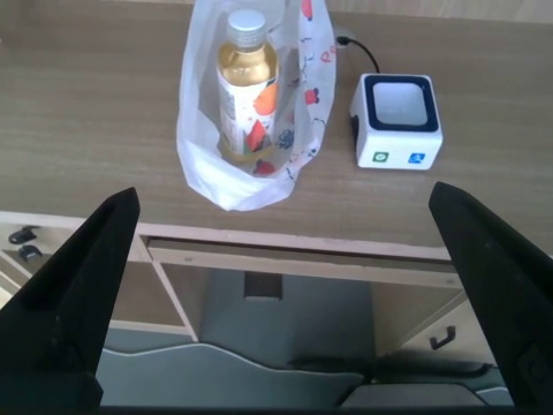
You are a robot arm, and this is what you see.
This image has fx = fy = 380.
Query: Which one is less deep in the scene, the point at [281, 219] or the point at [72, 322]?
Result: point at [72, 322]
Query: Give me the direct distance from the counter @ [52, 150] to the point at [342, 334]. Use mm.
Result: 898
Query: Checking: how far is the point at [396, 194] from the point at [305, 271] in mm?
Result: 171
